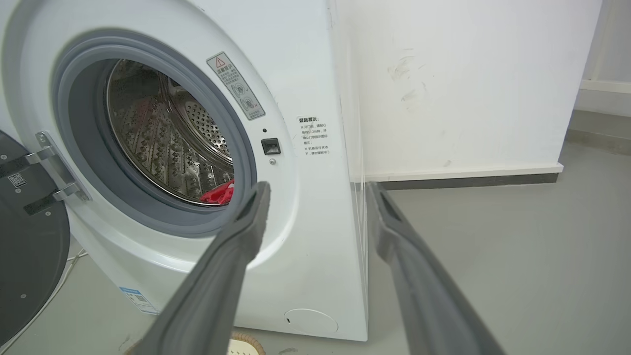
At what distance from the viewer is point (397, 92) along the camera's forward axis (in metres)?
0.80

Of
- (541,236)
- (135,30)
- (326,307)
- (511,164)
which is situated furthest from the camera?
(511,164)

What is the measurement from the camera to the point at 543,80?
27.11 inches

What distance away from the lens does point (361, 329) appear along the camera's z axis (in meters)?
0.48

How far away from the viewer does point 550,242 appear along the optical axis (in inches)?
25.33

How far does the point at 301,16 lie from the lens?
8.69 inches

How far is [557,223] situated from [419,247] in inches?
36.95

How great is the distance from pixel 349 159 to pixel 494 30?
2.280 feet

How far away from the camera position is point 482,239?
702mm

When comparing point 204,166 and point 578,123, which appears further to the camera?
point 578,123

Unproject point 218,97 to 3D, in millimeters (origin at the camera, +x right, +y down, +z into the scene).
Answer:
(-118, -96, 301)

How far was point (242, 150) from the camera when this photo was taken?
32.9 cm

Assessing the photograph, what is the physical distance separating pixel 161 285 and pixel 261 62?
549 mm

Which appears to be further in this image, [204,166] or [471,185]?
[471,185]

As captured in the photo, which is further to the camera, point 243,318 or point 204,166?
point 204,166

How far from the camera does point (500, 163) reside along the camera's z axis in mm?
842

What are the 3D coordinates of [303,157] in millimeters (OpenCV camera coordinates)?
(-12, -21, 297)

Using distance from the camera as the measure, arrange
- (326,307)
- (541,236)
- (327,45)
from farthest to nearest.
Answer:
(541,236), (326,307), (327,45)

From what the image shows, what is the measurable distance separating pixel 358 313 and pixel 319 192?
0.941 feet

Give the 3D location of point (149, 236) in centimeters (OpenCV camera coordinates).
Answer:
(-33.1, 12.5, 48.1)

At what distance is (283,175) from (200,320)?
28.4 cm

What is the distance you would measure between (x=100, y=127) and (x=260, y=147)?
348 mm

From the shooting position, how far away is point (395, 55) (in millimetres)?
742
